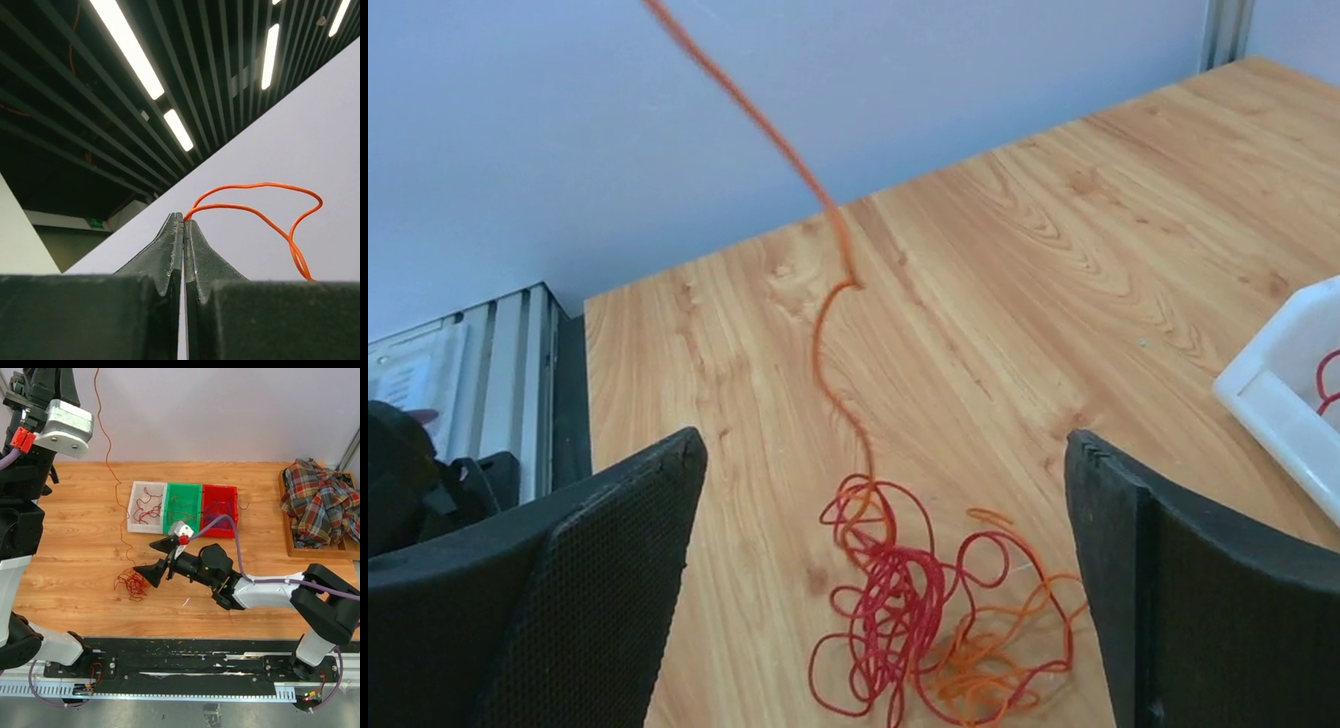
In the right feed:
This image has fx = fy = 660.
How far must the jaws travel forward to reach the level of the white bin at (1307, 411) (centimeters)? 10.2
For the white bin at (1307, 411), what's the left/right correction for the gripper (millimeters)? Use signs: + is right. +196
